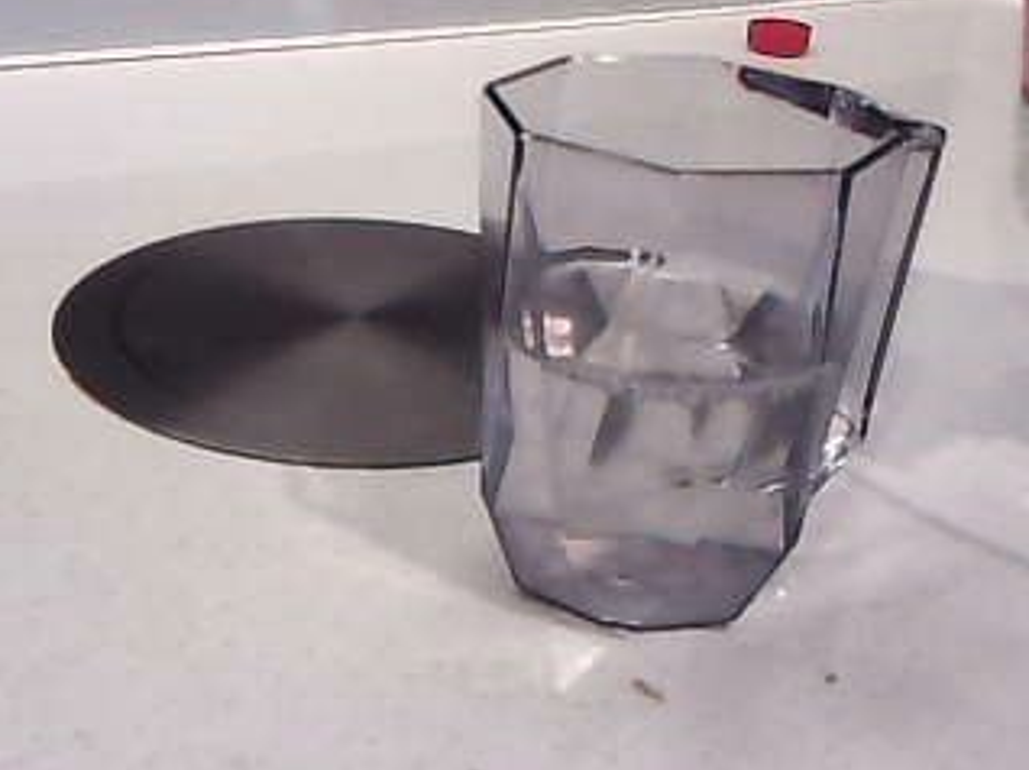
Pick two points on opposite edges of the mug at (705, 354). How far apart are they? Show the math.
Actual span ~ 12.1 cm
Edge pixels: (694, 625), (719, 59)
Span in pixels = sqrt((719 - 694)**2 + (625 - 59)**2) = 567 px
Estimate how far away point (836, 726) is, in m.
0.286
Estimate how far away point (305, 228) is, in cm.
49.4
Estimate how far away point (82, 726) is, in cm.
26.9
